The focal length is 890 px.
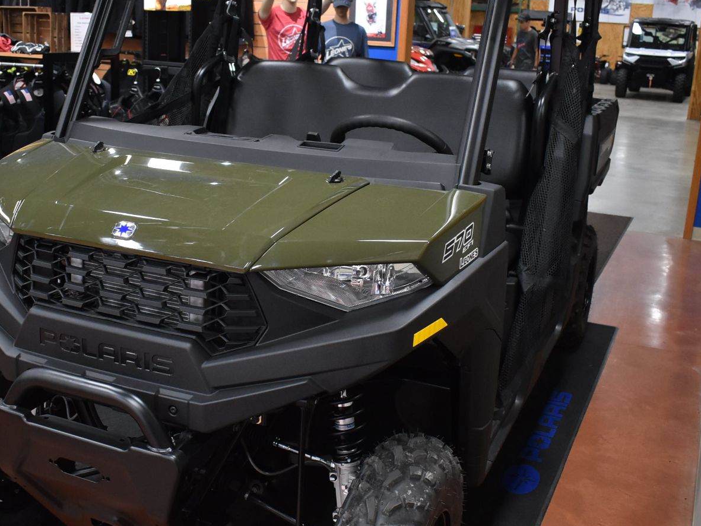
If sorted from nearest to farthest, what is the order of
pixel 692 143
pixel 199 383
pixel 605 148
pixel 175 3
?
pixel 199 383 < pixel 605 148 < pixel 175 3 < pixel 692 143

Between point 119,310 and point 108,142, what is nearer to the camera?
point 119,310

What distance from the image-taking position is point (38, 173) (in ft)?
7.03

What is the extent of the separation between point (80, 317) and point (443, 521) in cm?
95

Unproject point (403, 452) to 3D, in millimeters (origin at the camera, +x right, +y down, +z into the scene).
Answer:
(117, 418, 1976)

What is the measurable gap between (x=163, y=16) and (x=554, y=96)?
390cm

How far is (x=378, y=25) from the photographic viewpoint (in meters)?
7.32

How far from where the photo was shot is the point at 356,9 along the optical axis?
288 inches

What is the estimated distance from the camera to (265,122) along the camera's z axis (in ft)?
10.3

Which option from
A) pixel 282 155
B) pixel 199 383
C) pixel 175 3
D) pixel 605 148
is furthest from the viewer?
pixel 175 3

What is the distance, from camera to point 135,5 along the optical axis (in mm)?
7504

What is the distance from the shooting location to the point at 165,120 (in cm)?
305

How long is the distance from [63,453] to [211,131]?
55.7 inches

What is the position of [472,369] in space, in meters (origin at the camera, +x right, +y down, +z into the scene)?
(0.29, 0.26, 2.17)

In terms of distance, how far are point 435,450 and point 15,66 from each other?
562 centimetres

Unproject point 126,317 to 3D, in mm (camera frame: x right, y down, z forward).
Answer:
(-479, 116, 1870)

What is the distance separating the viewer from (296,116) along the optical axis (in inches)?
122

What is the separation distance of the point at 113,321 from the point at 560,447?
2.00 m

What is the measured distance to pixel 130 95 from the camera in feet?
21.1

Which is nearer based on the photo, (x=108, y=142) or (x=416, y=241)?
(x=416, y=241)

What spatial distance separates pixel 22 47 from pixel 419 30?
6.36 metres

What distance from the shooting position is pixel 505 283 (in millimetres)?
2351

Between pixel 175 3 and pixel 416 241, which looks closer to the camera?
pixel 416 241
